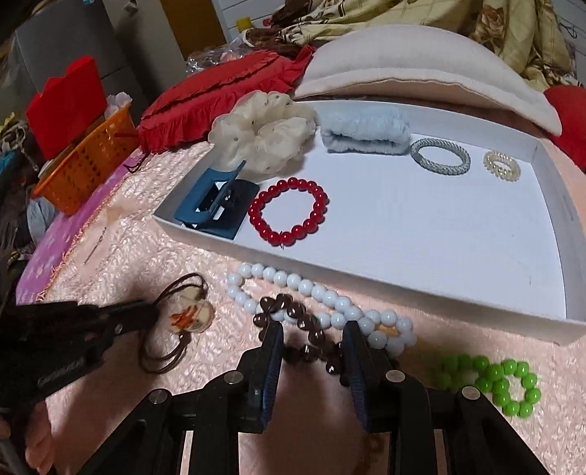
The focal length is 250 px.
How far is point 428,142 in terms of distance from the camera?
0.711 ft

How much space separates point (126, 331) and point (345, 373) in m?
0.14

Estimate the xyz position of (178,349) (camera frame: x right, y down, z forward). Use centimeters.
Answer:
(-7.9, 7.3, 14.7)

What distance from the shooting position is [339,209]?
0.19 meters

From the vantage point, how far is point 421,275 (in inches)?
5.40

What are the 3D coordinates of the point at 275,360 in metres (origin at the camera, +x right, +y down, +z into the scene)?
(-0.007, 0.047, 0.090)

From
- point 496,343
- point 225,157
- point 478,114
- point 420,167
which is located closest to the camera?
point 496,343

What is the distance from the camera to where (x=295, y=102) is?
26.5 cm

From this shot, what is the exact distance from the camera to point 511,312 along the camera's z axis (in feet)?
0.27

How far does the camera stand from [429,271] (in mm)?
137

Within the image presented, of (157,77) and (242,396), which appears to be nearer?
(242,396)

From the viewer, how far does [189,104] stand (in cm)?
33.0

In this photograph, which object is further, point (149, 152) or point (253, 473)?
point (149, 152)

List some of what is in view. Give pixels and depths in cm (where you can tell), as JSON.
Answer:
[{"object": "cream scrunchie", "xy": [265, 134], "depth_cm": 22.8}, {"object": "silvery woven bangle", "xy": [440, 156]}, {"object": "small pearly coil tie", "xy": [501, 166]}, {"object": "fluffy light blue band", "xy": [365, 134]}, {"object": "white tray", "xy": [568, 269]}, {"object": "bright green bead bracelet", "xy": [498, 380]}]

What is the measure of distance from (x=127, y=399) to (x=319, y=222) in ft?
0.65

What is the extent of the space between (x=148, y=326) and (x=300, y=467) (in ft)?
0.47

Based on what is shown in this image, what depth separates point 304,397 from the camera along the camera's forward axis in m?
0.11

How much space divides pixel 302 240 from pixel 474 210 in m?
0.13
